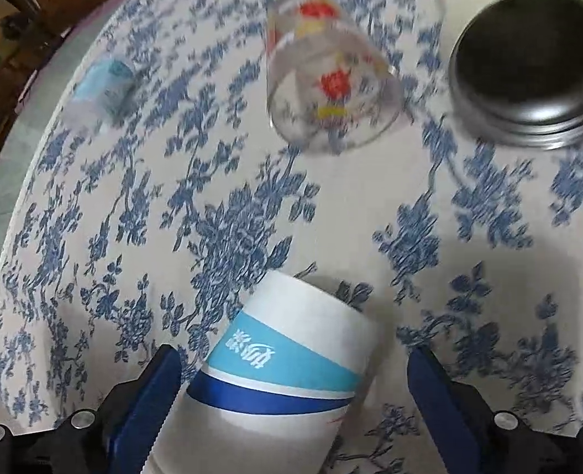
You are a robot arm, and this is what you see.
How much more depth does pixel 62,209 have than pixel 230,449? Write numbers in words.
Twenty-one centimetres
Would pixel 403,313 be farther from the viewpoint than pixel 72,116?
No
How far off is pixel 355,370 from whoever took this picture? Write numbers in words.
Eleven centimetres
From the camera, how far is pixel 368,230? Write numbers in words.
Sixteen centimetres
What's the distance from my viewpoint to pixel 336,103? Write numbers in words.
Nineteen centimetres
